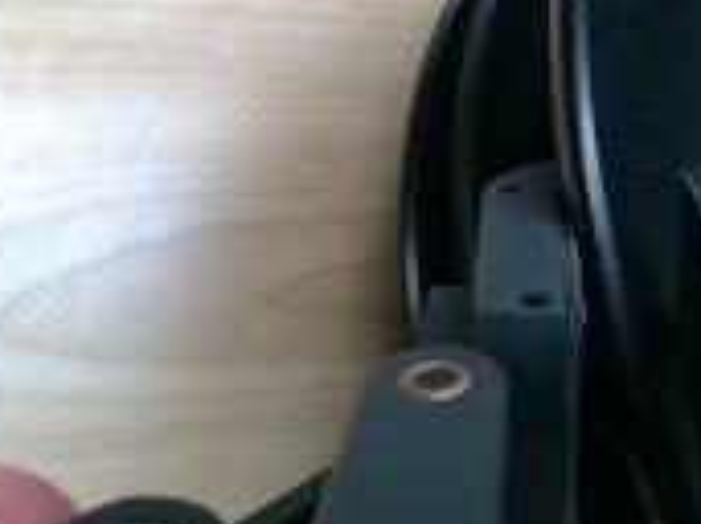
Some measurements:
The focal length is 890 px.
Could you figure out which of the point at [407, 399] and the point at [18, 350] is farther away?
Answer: The point at [18, 350]
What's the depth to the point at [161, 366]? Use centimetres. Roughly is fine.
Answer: 14 cm
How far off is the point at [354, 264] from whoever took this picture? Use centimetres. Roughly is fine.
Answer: 16 cm
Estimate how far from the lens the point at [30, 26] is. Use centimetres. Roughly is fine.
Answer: 15 cm
